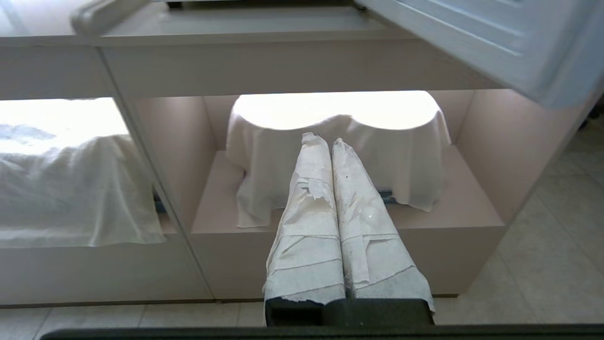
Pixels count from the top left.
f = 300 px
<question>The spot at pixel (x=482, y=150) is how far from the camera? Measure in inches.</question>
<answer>I'd say 34.5 inches.</answer>
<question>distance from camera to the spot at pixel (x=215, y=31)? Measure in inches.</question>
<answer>Estimated at 17.9 inches.</answer>
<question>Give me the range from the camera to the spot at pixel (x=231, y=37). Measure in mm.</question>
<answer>The camera is 452 millimeters from the spot at pixel (x=231, y=37).</answer>
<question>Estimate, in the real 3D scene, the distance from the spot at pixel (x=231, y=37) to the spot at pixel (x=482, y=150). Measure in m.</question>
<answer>Just about 0.767 meters.</answer>
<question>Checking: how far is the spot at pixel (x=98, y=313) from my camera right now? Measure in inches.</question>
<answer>Maybe 40.8 inches.</answer>
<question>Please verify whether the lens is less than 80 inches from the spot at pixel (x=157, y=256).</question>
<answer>yes</answer>
